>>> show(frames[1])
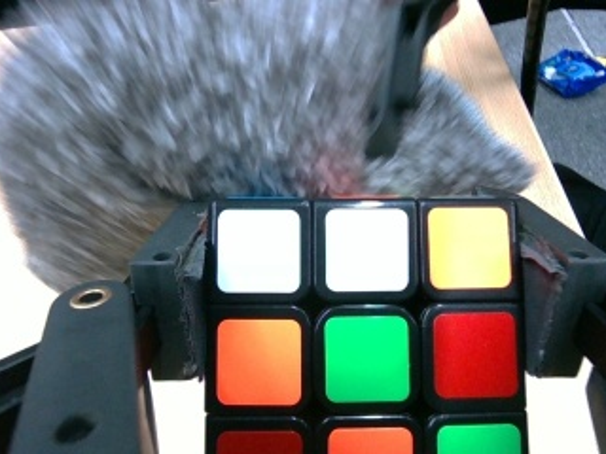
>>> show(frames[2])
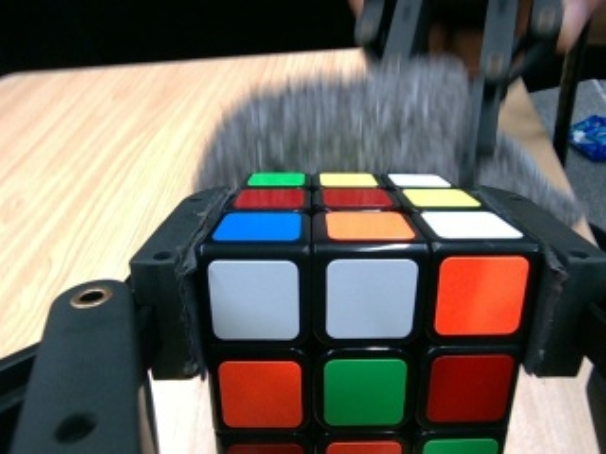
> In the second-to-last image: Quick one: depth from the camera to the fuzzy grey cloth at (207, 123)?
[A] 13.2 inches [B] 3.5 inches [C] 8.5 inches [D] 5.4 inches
[B]
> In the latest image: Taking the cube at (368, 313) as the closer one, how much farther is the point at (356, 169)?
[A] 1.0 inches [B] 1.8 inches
[B]
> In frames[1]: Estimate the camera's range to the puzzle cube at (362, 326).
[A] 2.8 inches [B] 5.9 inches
[A]
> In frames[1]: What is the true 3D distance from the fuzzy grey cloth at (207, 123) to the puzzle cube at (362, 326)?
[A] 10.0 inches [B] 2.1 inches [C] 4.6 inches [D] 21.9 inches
[B]
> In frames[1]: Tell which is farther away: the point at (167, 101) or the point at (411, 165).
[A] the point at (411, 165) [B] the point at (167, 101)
[A]
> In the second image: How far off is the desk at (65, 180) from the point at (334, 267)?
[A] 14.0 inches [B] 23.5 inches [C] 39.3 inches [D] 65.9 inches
[A]
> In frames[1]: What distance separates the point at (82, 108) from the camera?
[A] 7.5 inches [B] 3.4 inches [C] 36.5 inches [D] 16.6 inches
[B]
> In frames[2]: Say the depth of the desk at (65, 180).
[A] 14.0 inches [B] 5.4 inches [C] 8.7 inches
[A]
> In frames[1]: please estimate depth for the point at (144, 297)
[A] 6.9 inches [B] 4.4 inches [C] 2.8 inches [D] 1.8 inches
[C]
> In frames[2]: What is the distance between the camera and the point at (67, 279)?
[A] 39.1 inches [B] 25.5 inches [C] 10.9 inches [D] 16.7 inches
[C]
